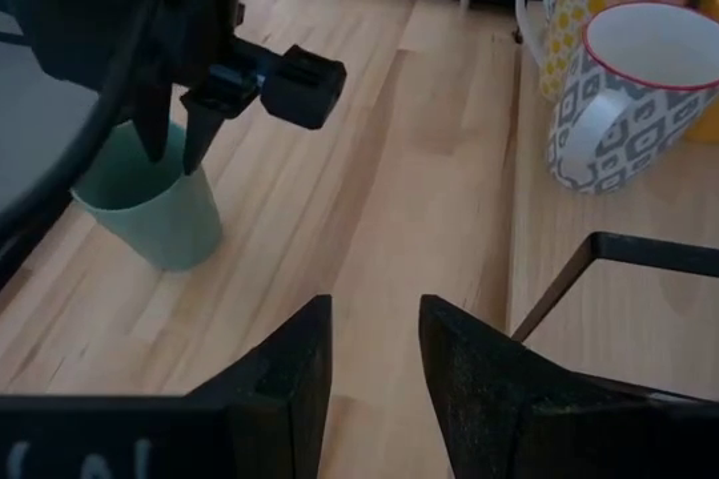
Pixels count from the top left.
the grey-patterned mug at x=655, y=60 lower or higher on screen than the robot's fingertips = Higher.
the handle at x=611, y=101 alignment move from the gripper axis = 14.0 centimetres right, 4.8 centimetres up.
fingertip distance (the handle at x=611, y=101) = 21.6 centimetres.
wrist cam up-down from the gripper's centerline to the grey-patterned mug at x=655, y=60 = 7.2 centimetres up.
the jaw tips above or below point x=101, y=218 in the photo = Below.
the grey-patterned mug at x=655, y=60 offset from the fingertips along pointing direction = 18.7 centimetres.
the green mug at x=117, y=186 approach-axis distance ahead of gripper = 23.0 centimetres.
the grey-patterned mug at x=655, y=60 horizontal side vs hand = Right.
